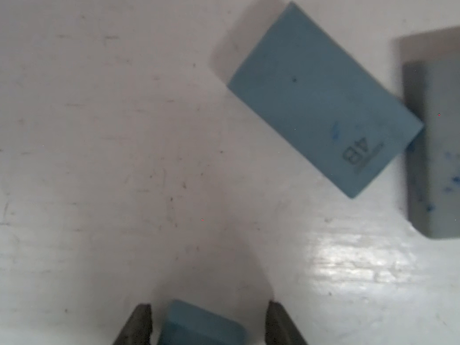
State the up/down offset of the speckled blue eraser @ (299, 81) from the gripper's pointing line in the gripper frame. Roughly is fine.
Up by 7 centimetres.
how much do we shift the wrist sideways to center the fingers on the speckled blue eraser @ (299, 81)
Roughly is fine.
Right by 2 centimetres.
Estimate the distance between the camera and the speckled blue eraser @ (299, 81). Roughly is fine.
Approximately 7 centimetres.
